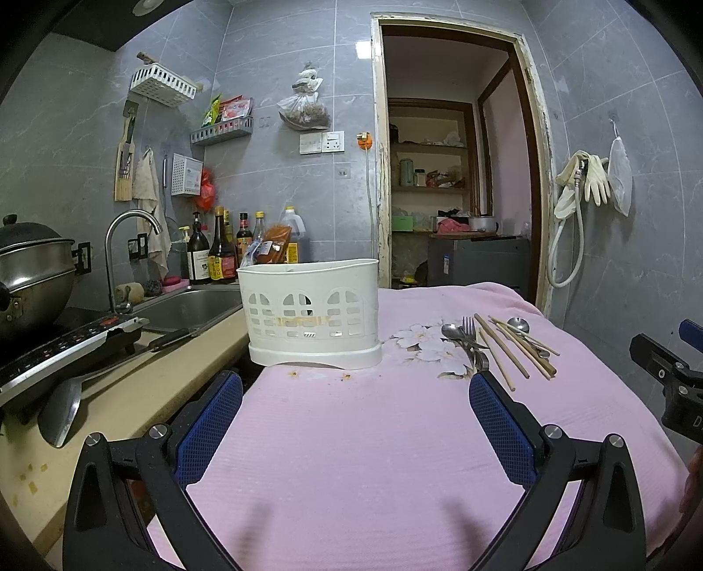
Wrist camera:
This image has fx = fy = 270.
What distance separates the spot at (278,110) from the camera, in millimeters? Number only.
871
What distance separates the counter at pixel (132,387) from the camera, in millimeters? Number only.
233
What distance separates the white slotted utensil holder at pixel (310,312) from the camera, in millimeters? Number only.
314
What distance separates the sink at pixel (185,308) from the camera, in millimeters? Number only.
753
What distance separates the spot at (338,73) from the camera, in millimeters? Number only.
809
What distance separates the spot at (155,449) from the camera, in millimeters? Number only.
53
